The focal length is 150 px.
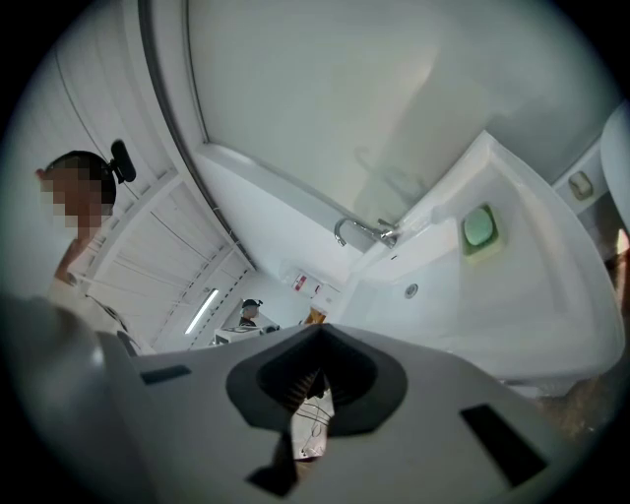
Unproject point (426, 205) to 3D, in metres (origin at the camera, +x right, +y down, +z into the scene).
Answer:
(0.373, -0.157, 0.443)

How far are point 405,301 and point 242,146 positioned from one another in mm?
1414

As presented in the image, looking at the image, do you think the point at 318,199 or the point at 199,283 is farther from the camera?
the point at 199,283

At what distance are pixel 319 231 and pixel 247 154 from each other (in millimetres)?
832

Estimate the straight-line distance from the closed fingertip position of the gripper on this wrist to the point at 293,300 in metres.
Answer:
4.010

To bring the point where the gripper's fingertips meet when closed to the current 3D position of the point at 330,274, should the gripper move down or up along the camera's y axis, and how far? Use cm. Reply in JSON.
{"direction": "down", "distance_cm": 18.7}

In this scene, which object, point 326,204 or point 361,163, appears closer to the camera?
point 361,163

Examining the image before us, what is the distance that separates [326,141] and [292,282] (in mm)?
1469

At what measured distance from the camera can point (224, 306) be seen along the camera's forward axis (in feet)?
13.061

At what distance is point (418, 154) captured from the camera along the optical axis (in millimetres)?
441

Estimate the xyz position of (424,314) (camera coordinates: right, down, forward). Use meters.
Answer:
(0.338, 0.207, 0.400)

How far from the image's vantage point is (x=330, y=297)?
1.715 metres

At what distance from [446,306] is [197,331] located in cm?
530.0

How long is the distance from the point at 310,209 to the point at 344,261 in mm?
451

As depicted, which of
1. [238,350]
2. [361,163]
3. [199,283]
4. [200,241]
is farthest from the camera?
[199,283]

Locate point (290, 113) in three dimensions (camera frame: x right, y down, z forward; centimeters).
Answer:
(-14.1, -66.8, 56.9)

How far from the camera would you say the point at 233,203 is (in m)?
1.442

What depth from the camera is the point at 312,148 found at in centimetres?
67.5

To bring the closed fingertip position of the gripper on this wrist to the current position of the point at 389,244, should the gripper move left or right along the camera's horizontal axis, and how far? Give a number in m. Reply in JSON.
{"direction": "right", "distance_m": 0.309}

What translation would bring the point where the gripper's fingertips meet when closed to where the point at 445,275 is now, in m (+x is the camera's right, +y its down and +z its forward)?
(0.399, 0.025, 0.274)

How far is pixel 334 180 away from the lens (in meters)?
0.769

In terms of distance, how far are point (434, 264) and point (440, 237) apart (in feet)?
0.374

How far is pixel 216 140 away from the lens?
1011mm

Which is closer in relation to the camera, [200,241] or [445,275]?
[445,275]

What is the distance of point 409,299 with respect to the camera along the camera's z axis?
0.515 metres

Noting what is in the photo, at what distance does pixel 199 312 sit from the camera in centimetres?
275.1

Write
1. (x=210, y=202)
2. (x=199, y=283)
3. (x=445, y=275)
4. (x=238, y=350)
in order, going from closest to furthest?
(x=238, y=350) → (x=445, y=275) → (x=210, y=202) → (x=199, y=283)
